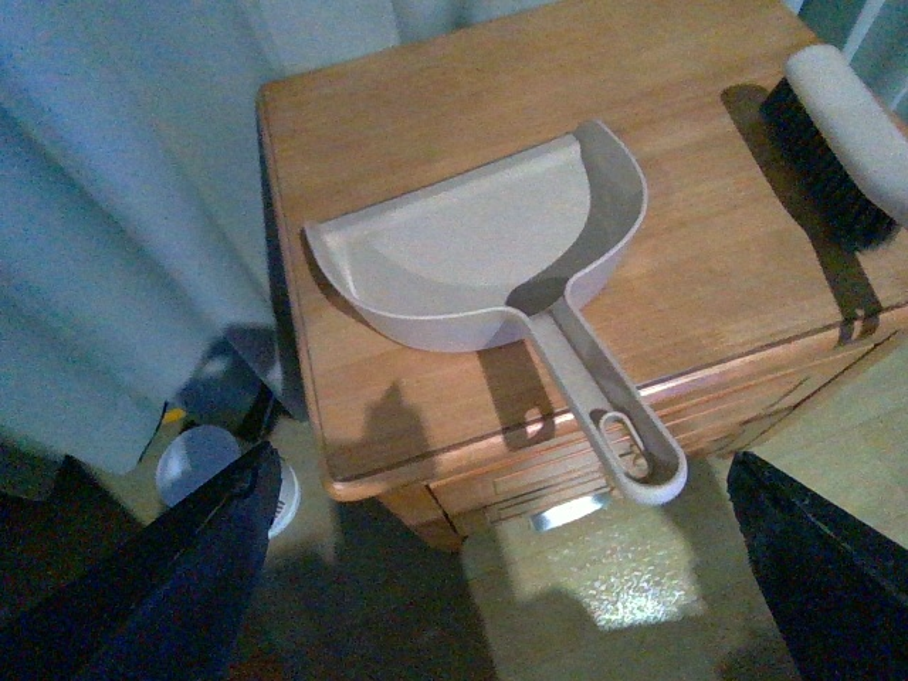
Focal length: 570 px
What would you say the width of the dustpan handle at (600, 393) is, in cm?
Edge to edge, the dustpan handle at (600, 393) spans 3.0 cm.
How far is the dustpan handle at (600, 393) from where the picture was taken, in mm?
Relative to the camera, the dustpan handle at (600, 393) sits at a depth of 279 mm.
